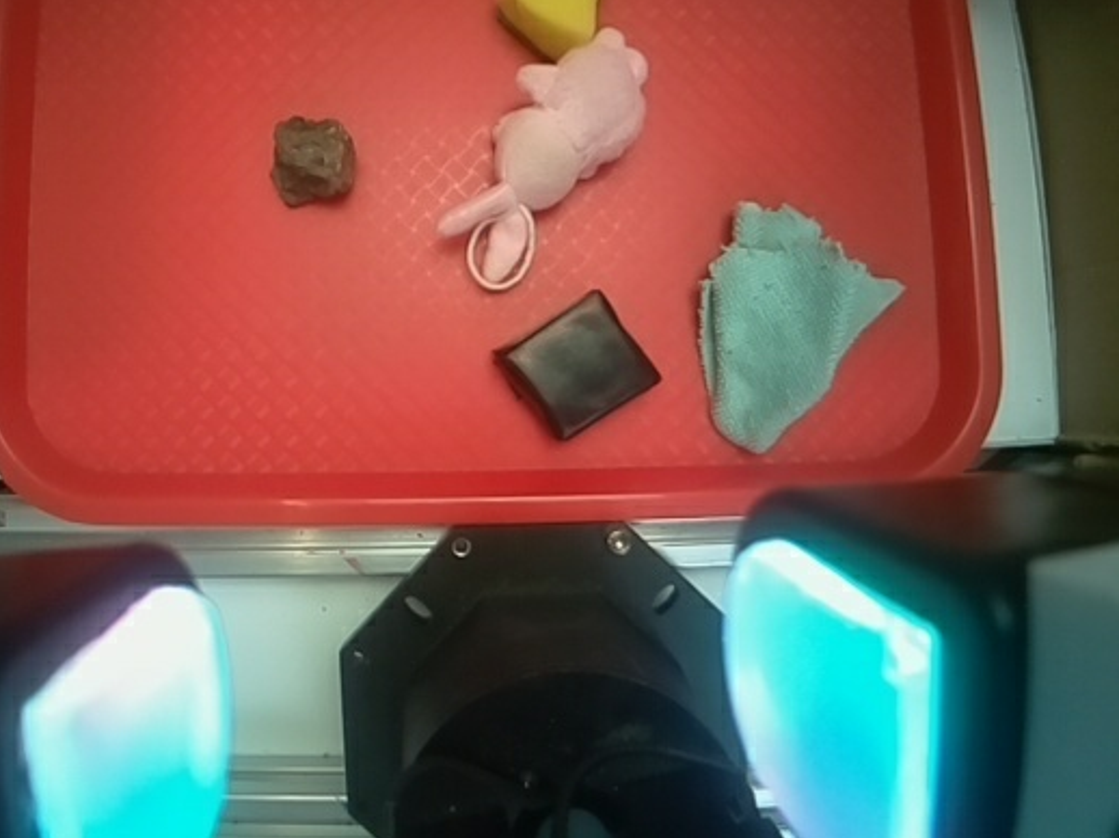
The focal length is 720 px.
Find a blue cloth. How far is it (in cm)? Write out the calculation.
Pixel: (783, 325)
Edge pixels: (711, 399), (828, 239)
Apparent span = sqrt((828 - 711)^2 + (399 - 239)^2) = 198 px
Real span ≈ 7.4 cm
Depth = focal length * real span / apparent span = 720 * 7.4 / 198 = 26.9 cm
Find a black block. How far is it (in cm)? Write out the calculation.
Pixel: (575, 366)
Edge pixels: (528, 401), (629, 335)
Apparent span = sqrt((629 - 528)^2 + (401 - 335)^2) = 121 px
Real span ≈ 4.5 cm
Depth = focal length * real span / apparent span = 720 * 4.5 / 121 = 26.8 cm
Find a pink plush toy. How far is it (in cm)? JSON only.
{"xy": [558, 143], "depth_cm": 25.7}
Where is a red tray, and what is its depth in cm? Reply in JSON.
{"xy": [124, 396], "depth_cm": 28.3}
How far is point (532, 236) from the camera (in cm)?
27.7
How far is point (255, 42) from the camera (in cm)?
29.1
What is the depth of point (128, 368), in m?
0.284
